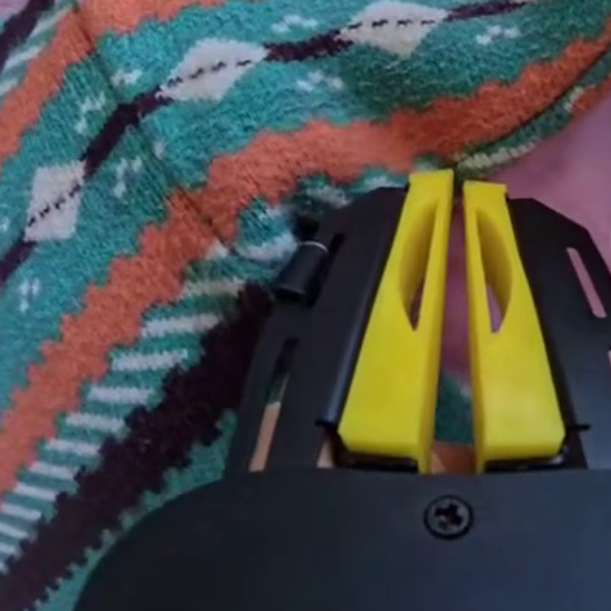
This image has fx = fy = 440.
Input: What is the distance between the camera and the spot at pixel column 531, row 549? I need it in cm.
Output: 4.8
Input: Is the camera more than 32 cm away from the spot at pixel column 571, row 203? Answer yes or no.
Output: no
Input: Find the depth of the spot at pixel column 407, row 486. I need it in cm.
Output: 5.9
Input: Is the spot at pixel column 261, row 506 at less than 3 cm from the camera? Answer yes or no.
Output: no
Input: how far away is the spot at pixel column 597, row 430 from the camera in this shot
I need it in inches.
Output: 2.3
